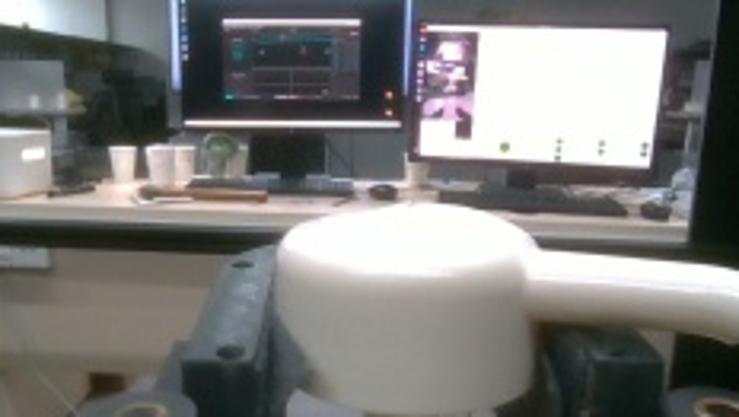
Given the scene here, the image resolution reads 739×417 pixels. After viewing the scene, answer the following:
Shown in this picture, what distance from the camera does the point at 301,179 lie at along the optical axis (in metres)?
1.94

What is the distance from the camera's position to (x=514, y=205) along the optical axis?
169.2cm

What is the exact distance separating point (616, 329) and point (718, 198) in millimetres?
1159

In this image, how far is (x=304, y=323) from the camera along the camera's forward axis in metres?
0.08

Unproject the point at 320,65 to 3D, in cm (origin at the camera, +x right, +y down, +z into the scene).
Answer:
(-13.6, -38.1, 188.2)

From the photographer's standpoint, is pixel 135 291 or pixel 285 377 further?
pixel 135 291

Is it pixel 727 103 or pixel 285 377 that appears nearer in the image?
pixel 285 377

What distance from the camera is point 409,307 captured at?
78 millimetres

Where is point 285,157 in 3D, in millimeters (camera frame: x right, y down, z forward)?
(-253, -148, 2056)

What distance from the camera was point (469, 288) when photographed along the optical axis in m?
0.08

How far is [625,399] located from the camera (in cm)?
7.6

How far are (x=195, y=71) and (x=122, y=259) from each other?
1.930 ft

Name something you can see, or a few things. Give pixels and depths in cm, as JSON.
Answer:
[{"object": "spout", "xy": [680, 297], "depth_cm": 8.1}]

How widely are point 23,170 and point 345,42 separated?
871 millimetres

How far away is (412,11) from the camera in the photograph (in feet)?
6.12

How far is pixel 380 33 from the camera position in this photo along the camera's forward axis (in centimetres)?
187.3

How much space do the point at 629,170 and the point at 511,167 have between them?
292 mm

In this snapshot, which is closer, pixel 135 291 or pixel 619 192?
pixel 135 291
